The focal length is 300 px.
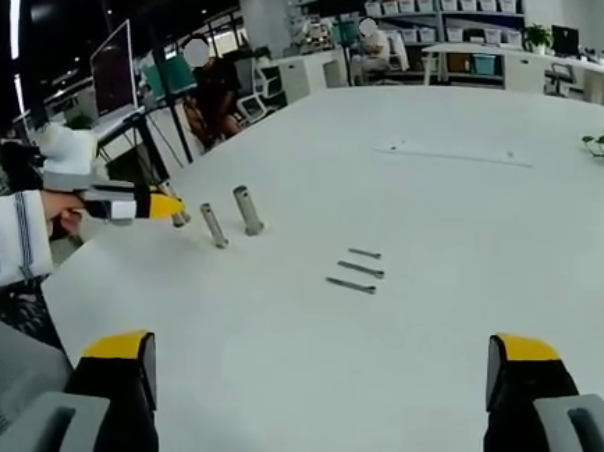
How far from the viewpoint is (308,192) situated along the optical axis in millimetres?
449

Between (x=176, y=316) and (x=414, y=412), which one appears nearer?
(x=414, y=412)

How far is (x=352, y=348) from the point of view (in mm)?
226

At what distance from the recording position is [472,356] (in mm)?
188

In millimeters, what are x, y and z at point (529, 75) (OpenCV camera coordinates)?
(1996, -1281, 1749)

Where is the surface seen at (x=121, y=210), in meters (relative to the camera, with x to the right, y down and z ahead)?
(-0.203, -0.014, 0.288)

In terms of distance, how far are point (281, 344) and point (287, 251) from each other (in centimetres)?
12.7

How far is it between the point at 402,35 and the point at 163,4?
4.13m

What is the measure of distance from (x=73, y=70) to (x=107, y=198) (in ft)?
19.00

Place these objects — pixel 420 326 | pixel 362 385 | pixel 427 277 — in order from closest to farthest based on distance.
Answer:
pixel 362 385 < pixel 420 326 < pixel 427 277

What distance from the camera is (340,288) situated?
11.17 inches

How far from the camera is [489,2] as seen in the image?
9.214ft

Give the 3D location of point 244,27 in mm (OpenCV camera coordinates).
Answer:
(-1246, -4166, 5104)

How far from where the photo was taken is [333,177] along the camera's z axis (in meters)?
0.47

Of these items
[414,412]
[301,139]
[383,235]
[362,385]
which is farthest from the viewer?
[301,139]

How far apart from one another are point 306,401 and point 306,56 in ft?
12.24

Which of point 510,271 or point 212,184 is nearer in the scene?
point 510,271

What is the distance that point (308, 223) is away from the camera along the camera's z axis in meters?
0.39

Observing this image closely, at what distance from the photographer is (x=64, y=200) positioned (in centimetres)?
24.8

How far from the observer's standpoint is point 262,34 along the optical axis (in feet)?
17.05

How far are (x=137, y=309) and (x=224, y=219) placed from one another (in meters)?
0.19

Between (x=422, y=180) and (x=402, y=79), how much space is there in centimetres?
439.6

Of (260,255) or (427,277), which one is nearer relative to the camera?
(427,277)
